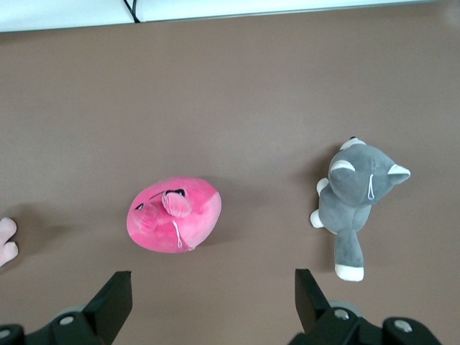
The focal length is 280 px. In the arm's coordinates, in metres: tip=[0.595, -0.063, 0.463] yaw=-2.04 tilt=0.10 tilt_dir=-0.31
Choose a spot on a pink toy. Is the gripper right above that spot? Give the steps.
Pink toy: at (173, 215)
Going straight down, the gripper lands at: (228, 197)
Offset right in the image ≈ -0.085 m
Offset up in the image ≈ -0.011 m
Image right, in the arm's axes = (cos(yaw), sin(yaw)) = (cos(-2.04), sin(-2.04)) = (-0.452, -0.892)
Image up, in the arm's axes = (-sin(yaw), cos(yaw)) = (0.892, -0.452)
Move = offset right · image right + offset up · image up = -0.085 · (-0.452, -0.892) + (-0.011) · (0.892, -0.452) = (0.029, 0.081) m
Goal = tip + move = (0.595, -0.063) + (0.029, 0.081) = (0.624, 0.018) m
Length of the move = √(0.029² + 0.081²) = 0.086 m
Lined up (within 0.02 m)? 0.086 ≥ 0.02, so no
